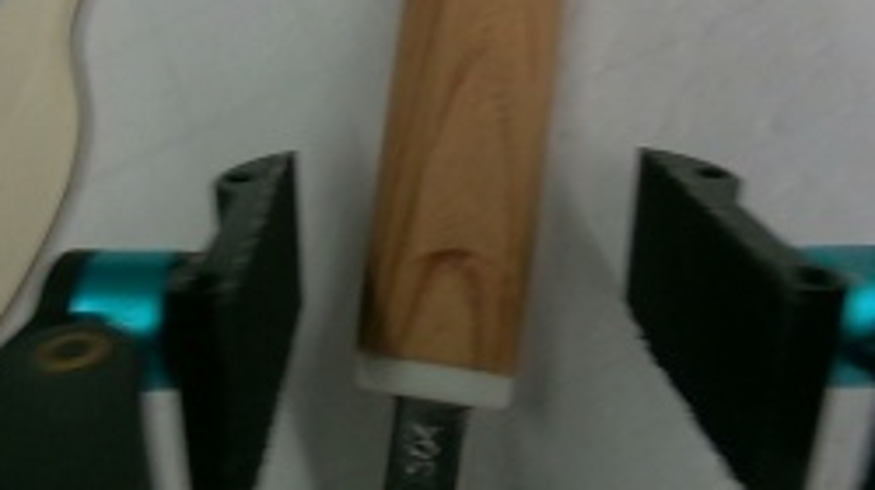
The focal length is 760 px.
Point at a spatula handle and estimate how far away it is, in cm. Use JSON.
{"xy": [474, 71], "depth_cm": 9.9}
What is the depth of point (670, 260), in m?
0.082
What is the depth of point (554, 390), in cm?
10.9
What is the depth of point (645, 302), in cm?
8.8
